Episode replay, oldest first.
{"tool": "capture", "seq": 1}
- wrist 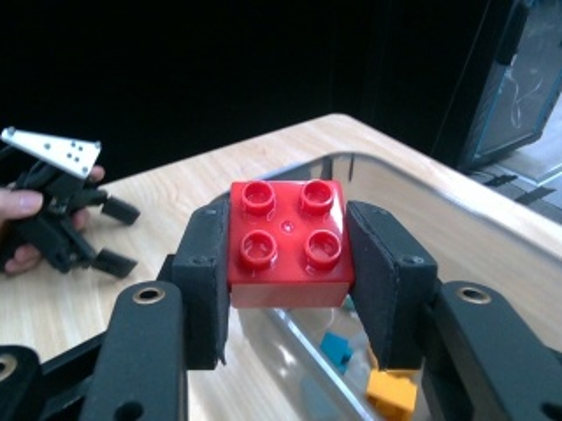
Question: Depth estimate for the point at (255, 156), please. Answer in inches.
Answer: about 23 inches

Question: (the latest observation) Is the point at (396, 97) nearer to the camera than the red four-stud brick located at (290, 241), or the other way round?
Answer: the red four-stud brick located at (290, 241)

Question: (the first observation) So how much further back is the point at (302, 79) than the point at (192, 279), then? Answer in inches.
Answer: about 51 inches

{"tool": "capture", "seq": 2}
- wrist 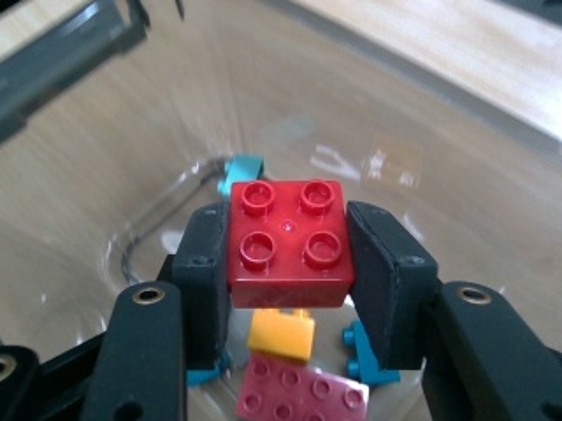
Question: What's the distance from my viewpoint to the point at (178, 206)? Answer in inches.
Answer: about 10 inches

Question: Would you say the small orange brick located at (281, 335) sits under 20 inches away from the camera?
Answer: yes

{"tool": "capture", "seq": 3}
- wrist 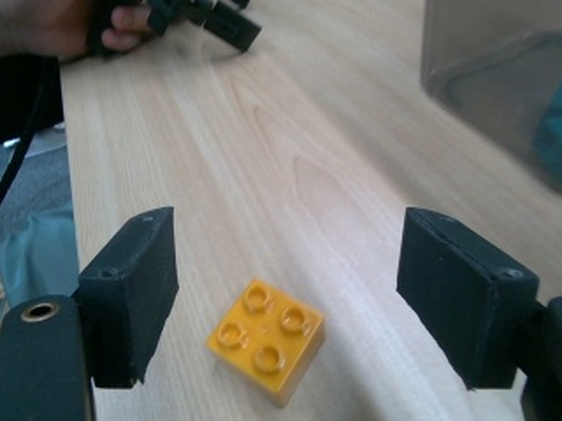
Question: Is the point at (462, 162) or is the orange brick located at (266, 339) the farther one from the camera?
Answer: the point at (462, 162)

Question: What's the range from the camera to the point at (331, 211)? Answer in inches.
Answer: about 8 inches

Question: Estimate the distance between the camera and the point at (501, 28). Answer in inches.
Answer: about 7 inches

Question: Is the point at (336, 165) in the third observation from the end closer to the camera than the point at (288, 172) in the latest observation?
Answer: no

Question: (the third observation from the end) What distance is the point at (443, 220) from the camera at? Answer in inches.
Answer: about 11 inches

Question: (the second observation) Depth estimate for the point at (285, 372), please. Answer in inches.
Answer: about 8 inches

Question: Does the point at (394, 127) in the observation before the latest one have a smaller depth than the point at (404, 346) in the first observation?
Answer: no

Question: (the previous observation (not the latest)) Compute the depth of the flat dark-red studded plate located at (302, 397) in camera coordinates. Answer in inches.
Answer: about 8 inches

